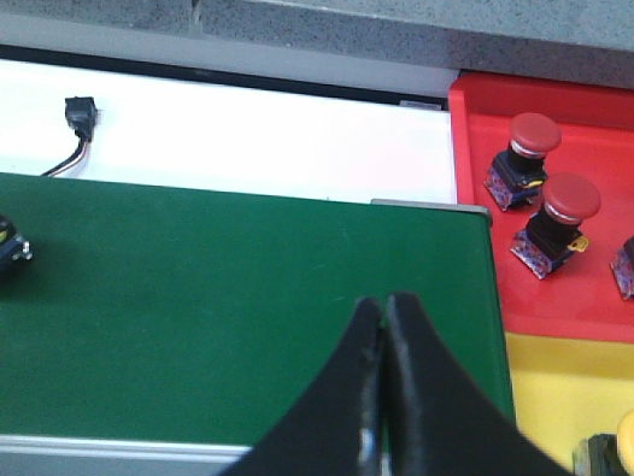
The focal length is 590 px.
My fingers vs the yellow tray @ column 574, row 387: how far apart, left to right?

0.117m to the right

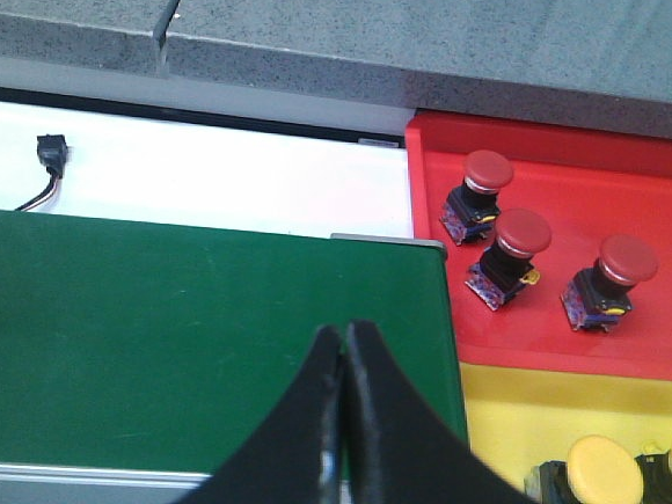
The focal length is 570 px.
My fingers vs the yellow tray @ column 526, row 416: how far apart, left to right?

0.117m to the right

